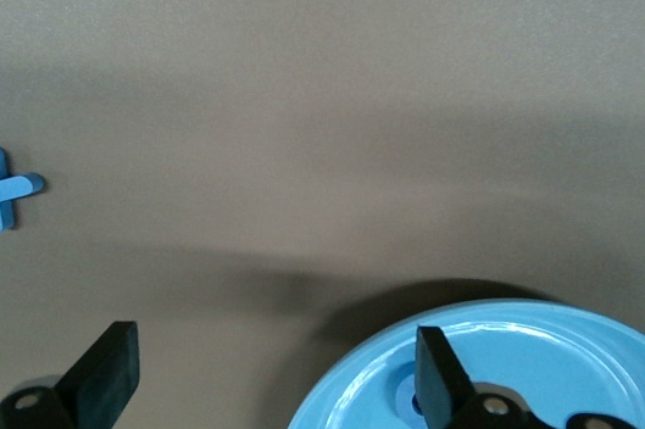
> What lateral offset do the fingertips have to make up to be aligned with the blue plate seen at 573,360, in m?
0.131 right
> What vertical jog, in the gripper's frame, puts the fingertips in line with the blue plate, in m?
0.028 down
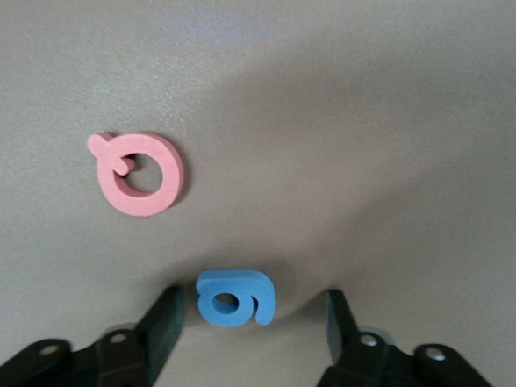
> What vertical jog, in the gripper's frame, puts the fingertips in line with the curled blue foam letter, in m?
0.020 up
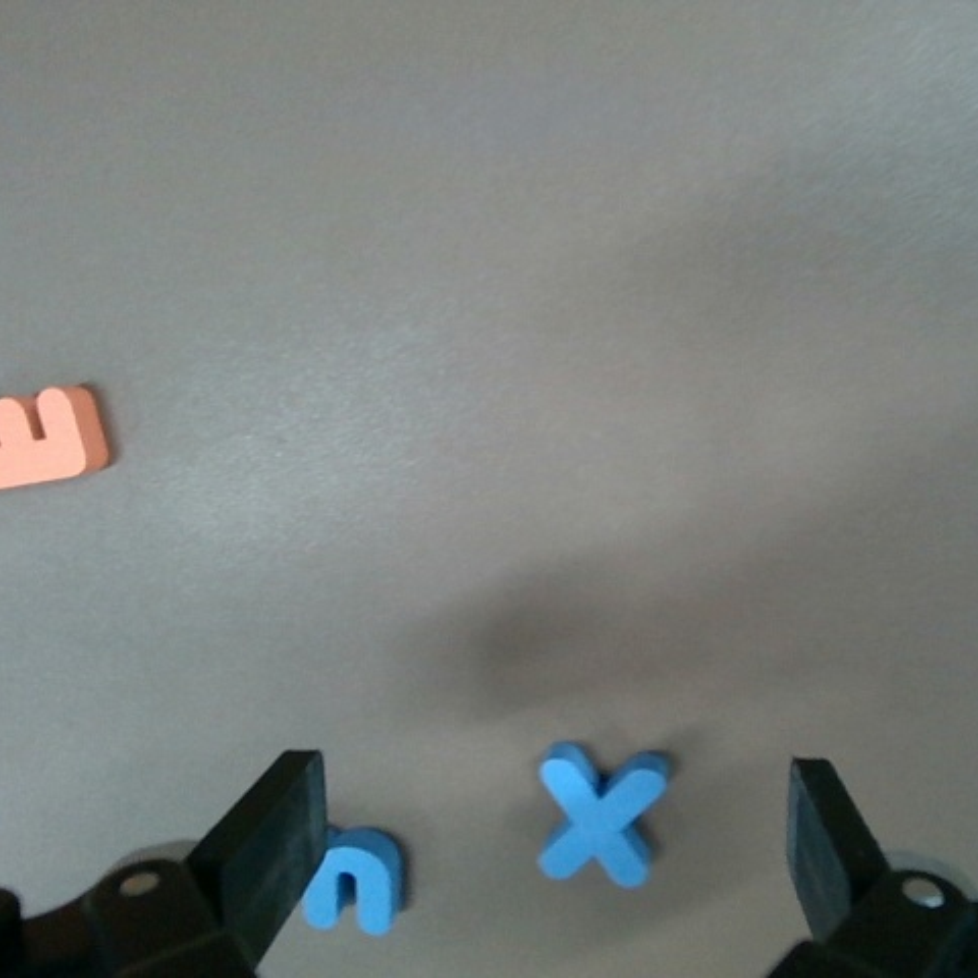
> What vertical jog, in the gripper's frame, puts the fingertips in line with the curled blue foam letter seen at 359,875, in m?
0.033 down
